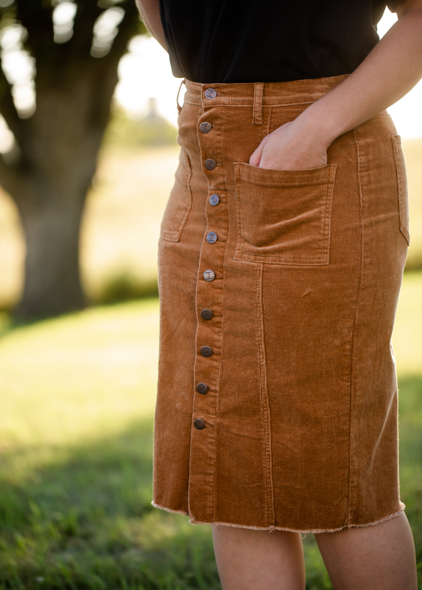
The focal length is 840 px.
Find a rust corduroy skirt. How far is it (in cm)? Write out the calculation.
Pixel: (277, 321)
Opposite edges: (277, 84), (281, 526)
Apparent size = √((281 − 277)² + (526 − 84)²) = 442 px
Physical size ≈ 61.6 cm
Depth = focal length × physical size / apparent size = 840 × 61.6 / 442 = 117.1 cm
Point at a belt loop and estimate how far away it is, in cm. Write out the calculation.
Pixel: (257, 104)
Opposite edges: (256, 124), (259, 82)
Apparent size = √((259 − 256)² + (124 − 82)²) = 42 px
Physical size ≈ 5.9 cm
Depth = focal length × physical size / apparent size = 840 × 5.9 / 42 = 118.0 cm
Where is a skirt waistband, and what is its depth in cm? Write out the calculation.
Pixel: (260, 91)
Opposite edges: (184, 95), (346, 76)
Apparent size = √((346 − 184)² + (95 − 76)²) = 163 px
Physical size ≈ 22.5 cm
Depth = focal length × physical size / apparent size = 840 × 22.5 / 163 = 116.0 cm
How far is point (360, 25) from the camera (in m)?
1.16
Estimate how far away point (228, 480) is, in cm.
118.9
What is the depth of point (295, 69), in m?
1.15
